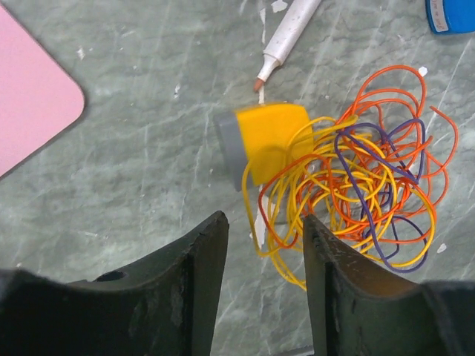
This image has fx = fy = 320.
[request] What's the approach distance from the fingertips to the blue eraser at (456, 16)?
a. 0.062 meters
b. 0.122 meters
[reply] b
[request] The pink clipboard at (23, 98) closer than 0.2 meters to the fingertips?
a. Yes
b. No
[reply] a
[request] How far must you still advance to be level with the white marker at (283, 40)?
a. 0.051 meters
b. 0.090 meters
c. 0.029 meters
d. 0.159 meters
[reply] b
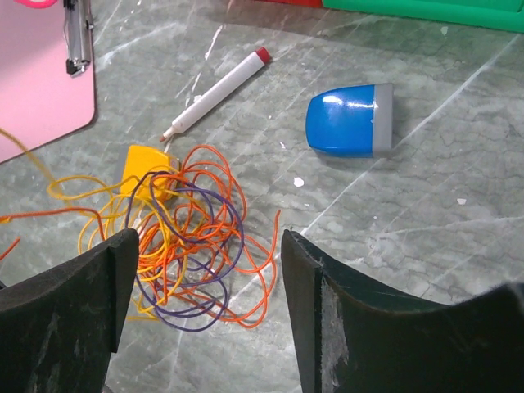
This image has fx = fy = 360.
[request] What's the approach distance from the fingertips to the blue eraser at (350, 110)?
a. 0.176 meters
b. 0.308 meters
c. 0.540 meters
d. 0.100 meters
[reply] d
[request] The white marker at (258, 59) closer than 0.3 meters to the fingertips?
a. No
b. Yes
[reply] b
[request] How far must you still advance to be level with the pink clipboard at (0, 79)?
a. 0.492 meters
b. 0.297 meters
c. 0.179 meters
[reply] b
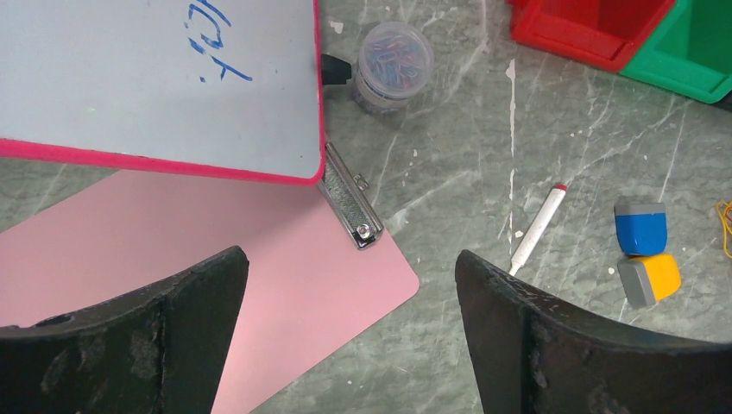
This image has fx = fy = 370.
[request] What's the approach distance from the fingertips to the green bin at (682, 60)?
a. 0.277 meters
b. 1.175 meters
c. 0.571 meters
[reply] a
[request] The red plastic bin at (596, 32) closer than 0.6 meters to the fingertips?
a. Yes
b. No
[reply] a
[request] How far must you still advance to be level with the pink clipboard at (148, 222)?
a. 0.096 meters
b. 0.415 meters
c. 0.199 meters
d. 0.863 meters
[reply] a
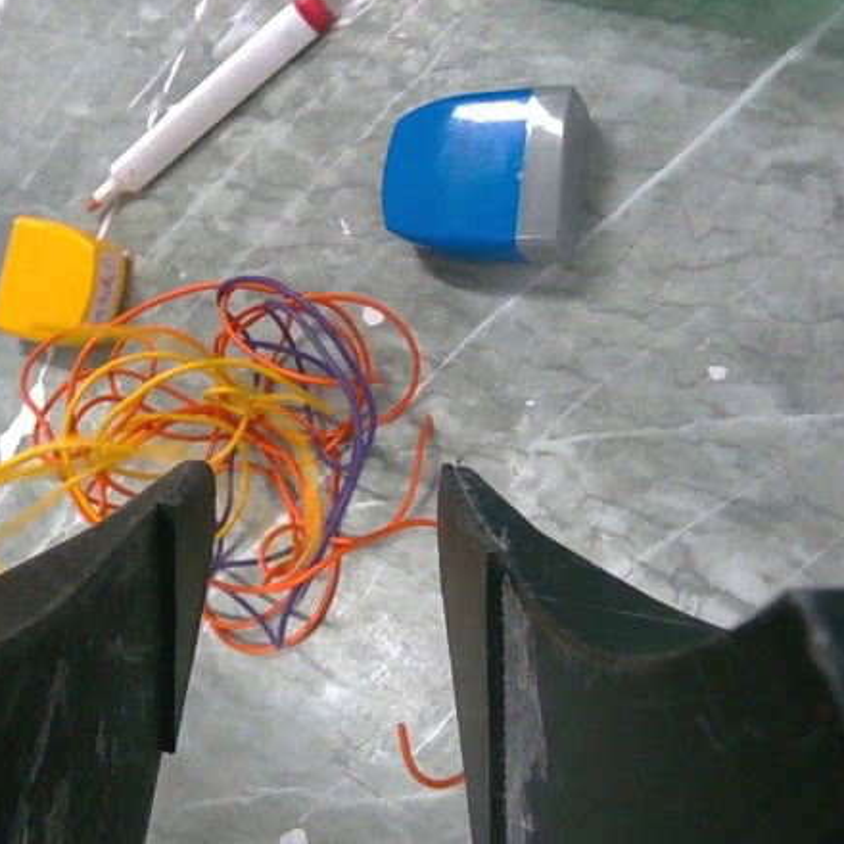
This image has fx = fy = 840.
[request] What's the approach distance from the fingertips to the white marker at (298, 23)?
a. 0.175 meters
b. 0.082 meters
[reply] a
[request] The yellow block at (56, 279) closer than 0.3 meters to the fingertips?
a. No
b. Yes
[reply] b
